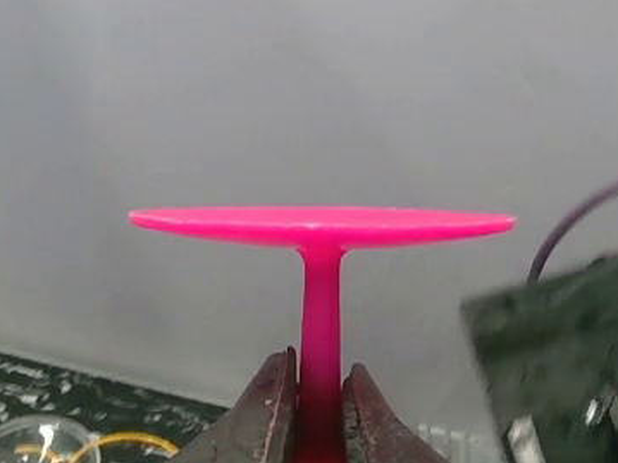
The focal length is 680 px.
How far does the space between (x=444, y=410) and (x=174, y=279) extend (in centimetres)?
42.2

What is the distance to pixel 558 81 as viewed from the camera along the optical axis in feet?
2.323

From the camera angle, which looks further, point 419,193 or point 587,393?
point 419,193

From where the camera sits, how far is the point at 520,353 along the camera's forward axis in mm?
301

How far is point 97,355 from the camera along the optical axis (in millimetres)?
975

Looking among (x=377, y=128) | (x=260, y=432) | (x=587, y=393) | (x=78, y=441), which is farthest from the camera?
(x=377, y=128)

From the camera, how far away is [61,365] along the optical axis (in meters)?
0.936

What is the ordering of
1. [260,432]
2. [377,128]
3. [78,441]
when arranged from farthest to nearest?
[377,128], [78,441], [260,432]

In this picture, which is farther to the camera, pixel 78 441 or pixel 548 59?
pixel 548 59

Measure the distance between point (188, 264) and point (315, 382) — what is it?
2.506ft

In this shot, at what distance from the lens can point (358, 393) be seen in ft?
0.385

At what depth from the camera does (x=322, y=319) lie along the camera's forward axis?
13.1 cm

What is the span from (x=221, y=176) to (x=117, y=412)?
0.347m

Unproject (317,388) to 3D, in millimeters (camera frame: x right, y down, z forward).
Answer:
(2, 31, 132)

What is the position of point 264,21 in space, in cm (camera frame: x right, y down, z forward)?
(-4.6, -21.4, 71.6)

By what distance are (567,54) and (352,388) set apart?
66.0 cm

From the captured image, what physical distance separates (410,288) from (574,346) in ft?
1.823

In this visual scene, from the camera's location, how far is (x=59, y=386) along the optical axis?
90.2 centimetres

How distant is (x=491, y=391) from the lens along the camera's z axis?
0.301m

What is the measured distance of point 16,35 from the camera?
772mm

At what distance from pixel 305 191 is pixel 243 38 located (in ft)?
0.607

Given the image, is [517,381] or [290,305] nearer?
[517,381]

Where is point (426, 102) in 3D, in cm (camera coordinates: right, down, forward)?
(12.6, -13.7, 73.5)
